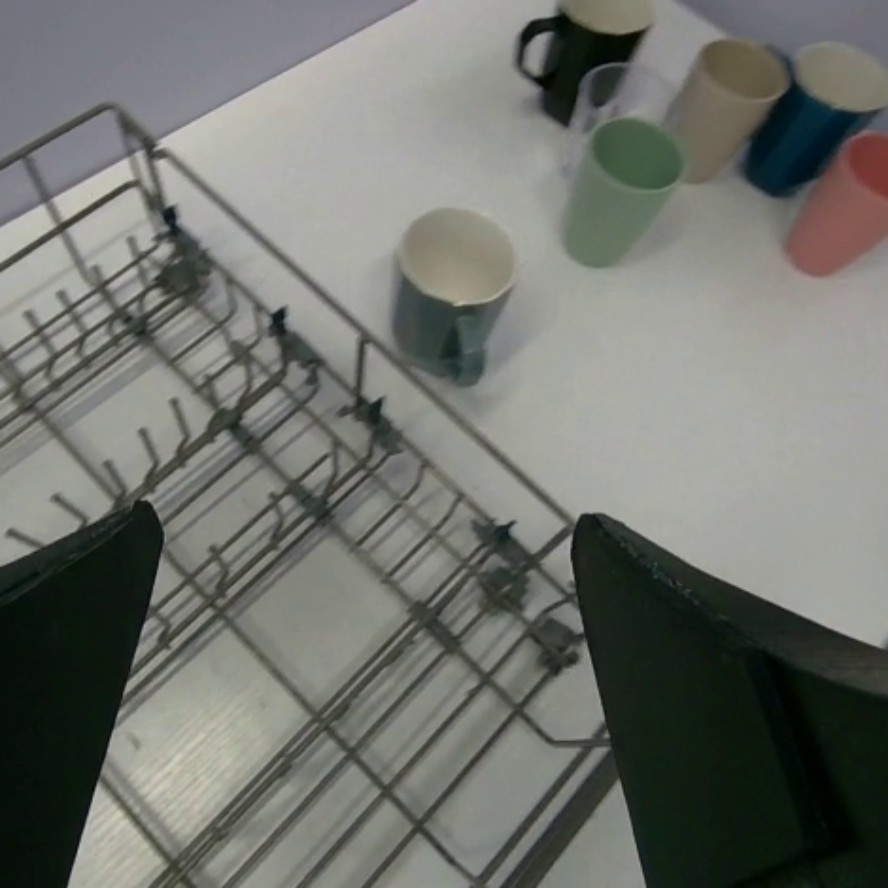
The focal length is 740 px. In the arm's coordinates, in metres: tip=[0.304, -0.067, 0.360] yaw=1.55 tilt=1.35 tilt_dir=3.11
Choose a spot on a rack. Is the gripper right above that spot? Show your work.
Rack: pixel (359, 707)
Spot straight below the gripper: (338, 717)
Error right in the picture ~ 0.013 m
Error up in the picture ~ 0.007 m
Picture right, in the arm's axes = (cos(yaw), sin(yaw)) = (cos(1.55), sin(1.55)) = (0.021, 1.000)
Picture up, in the arm's axes = (-sin(yaw), cos(yaw)) = (-1.000, 0.021)
Move = error right * picture right + error up * picture up = 0.013 * (0.021, 1.000) + 0.007 * (-1.000, 0.021) = (-0.007, 0.013) m
New position = tip + move = (0.304, -0.067) + (-0.007, 0.013) = (0.297, -0.054) m
Distance to move = sqrt((-0.007)**2 + 0.013**2) = 0.015 m
Lined up (within 0.02 m)? 0.015 < 0.02, so yes
